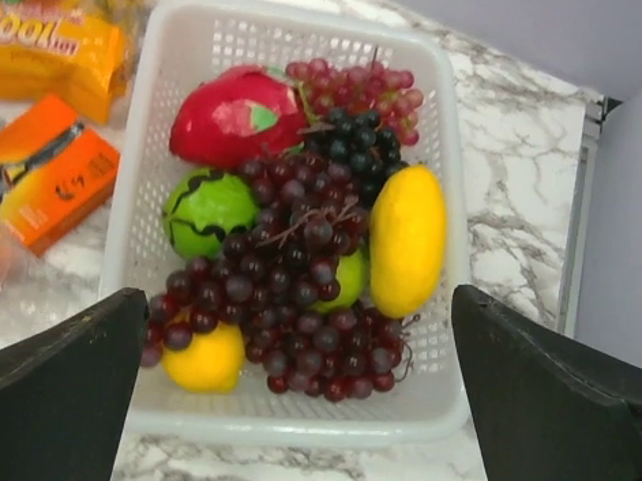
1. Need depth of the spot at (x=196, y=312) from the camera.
It's 37.6 cm away.
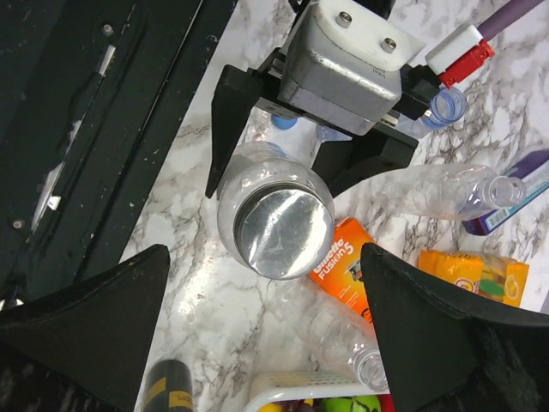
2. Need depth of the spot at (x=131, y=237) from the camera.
It's 40.9 cm away.
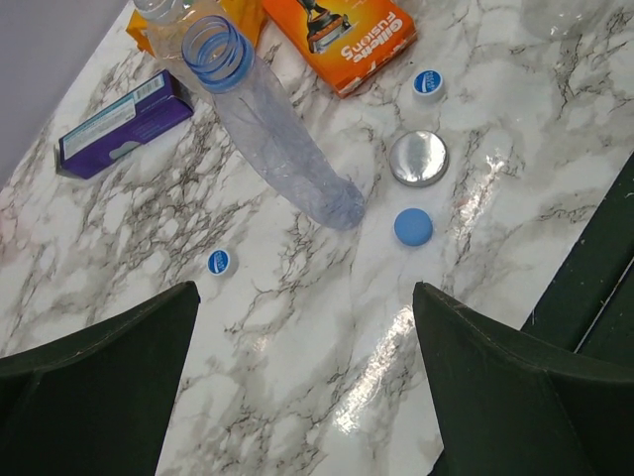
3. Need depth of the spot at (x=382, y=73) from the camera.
It's 40.1 cm away.
